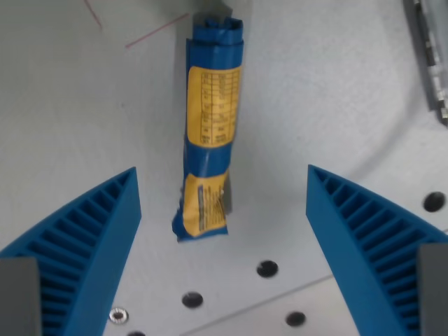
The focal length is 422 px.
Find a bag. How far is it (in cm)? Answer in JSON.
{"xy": [212, 126], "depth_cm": 26.1}
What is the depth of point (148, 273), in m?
0.354
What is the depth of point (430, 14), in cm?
25.9
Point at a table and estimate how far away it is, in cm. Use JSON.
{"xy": [315, 91], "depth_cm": 29.1}
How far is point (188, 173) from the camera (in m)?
0.284
